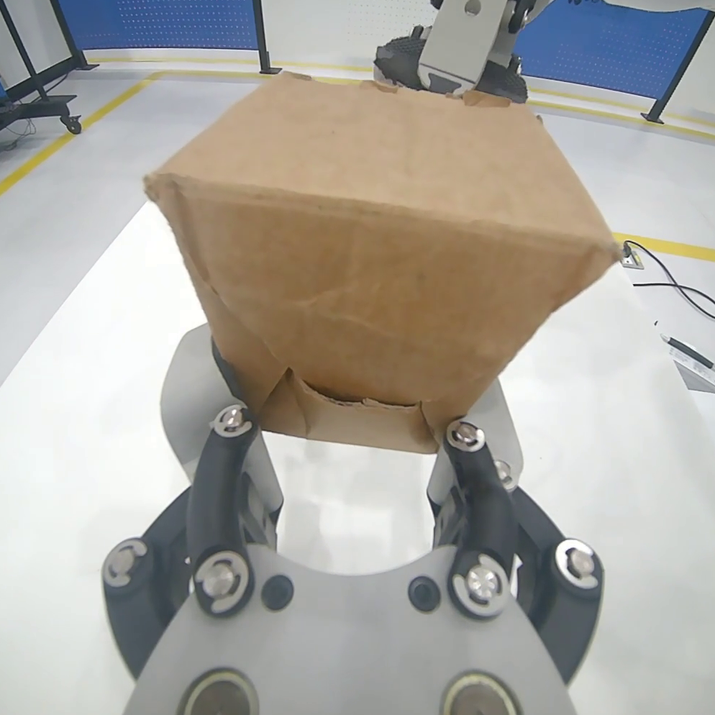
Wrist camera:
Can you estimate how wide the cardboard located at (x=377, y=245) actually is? 95 mm
